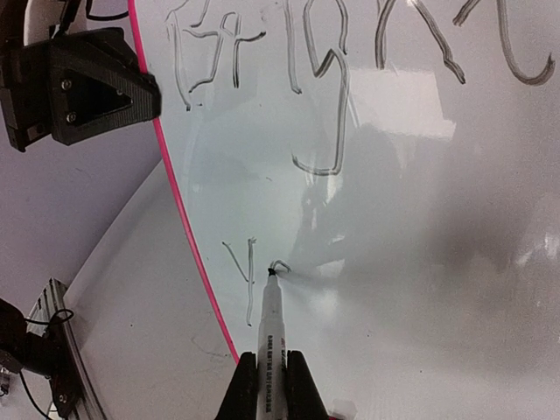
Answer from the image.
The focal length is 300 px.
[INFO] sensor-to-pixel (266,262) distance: 6.0 inches.
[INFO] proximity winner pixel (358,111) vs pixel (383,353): Pixel (358,111).
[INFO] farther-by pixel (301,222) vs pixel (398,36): 2.0 inches.
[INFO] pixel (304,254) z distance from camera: 5.3 inches.
